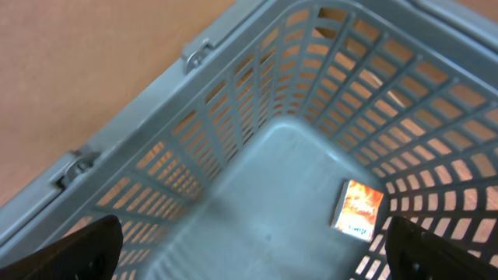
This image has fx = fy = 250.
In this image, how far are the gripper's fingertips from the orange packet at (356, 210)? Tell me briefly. Estimated at 31.8 cm.
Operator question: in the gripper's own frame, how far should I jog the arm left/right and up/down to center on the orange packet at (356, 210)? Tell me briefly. It's 15.5 cm to the right and 17.9 cm down.
